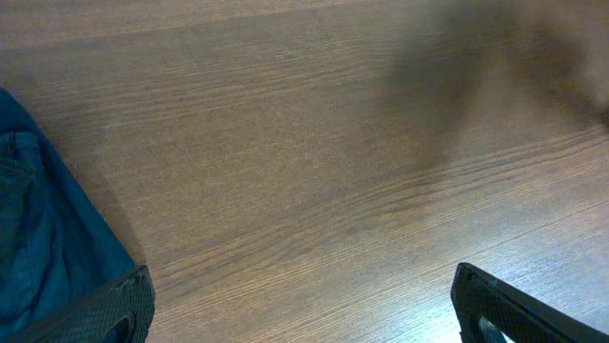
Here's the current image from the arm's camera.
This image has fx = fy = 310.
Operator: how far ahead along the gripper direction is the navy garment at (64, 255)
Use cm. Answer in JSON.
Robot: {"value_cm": 11.4}
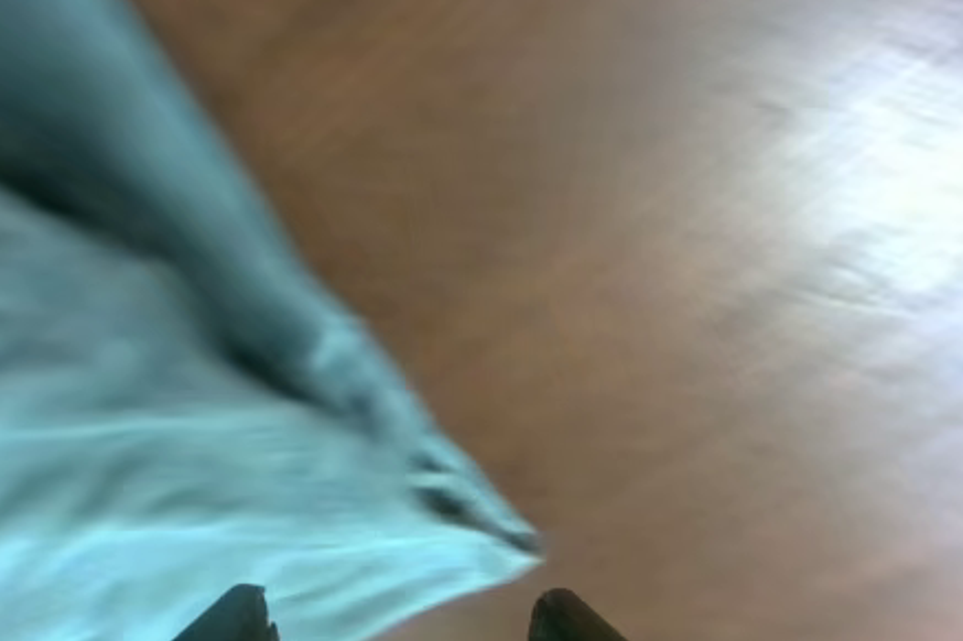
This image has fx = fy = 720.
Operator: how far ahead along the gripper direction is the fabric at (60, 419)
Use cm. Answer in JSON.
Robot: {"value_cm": 5.1}
